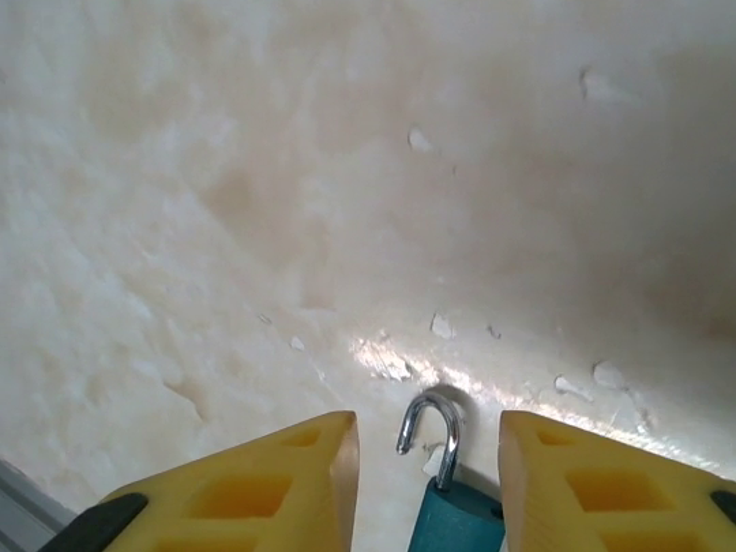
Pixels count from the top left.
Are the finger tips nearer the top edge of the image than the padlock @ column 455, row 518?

yes

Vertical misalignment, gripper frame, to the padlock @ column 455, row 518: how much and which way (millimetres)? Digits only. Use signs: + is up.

-61

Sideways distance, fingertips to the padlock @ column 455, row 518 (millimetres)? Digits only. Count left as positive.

-8

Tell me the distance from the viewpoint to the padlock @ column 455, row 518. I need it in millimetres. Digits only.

146

